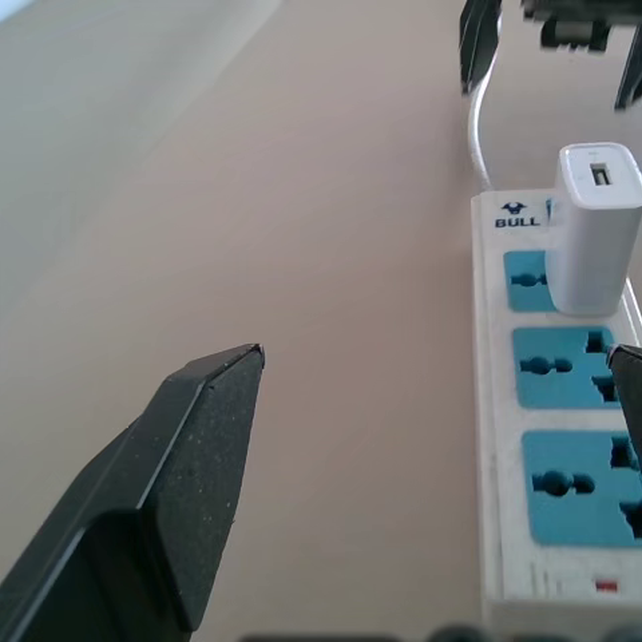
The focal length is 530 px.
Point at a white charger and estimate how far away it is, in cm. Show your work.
Location: (601, 190)
Edges: (584, 315), (608, 144)
Span in pixels = sqrt((608 - 584)**2 + (315 - 144)**2) = 173 px
Real span ~ 5.6 cm
Depth = focal length * real span / span in pixels = 530 * 5.6 / 173 = 17.2 cm
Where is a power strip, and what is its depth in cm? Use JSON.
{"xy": [579, 589], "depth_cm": 12.1}
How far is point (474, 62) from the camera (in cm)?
24.4
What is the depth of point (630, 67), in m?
0.210
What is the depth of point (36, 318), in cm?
26.8
